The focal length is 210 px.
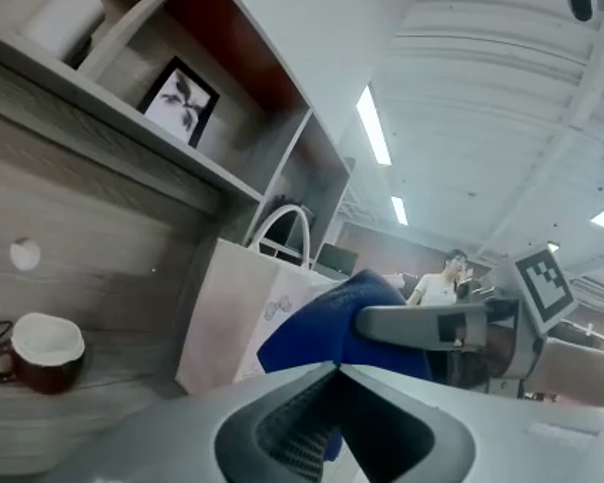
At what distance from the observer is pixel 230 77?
381 mm

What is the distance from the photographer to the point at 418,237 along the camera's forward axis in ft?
15.87

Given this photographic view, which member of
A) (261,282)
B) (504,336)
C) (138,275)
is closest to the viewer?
(504,336)

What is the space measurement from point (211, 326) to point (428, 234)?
5.60 m

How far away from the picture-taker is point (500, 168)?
6.463ft

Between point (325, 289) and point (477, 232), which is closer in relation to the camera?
point (325, 289)

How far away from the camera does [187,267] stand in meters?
0.44

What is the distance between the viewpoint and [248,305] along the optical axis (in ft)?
0.87

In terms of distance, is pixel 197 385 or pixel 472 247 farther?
pixel 472 247

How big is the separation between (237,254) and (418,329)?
0.786 feet

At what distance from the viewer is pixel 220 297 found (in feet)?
0.94

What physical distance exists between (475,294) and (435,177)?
3495mm

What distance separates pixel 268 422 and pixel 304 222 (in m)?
0.43

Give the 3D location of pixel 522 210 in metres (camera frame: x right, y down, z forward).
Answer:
(3.240, -0.563, 2.239)

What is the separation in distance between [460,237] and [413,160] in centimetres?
257.7

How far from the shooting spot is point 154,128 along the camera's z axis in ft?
0.71

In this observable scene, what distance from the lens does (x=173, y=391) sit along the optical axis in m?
0.27

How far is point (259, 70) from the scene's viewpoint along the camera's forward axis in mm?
344

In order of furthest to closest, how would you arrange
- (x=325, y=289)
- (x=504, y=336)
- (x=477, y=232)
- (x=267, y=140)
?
(x=477, y=232) → (x=267, y=140) → (x=325, y=289) → (x=504, y=336)

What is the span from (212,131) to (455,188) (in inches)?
141.62

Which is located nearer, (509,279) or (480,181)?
(509,279)

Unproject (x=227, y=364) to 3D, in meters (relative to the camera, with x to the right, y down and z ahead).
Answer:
(-0.105, 0.161, 0.259)

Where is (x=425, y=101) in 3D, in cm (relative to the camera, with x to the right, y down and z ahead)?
(124.6, -152.7, 186.3)
